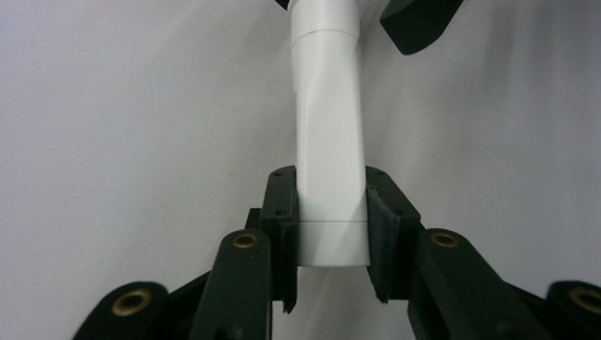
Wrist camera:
Verify: the surface at (x=145, y=251) has smaller depth from the camera than the surface at (x=512, y=61). (yes/no) -> yes
6 centimetres — is the surface at (x=571, y=156) closer than that to the camera? (yes/no) -> no
How distant is the surface at (x=285, y=281) from the surface at (x=145, y=251)? In centimetres, please. -> 9.8 centimetres
Say the depth of the surface at (x=231, y=187). In centimetres, please. -> 15.2 centimetres
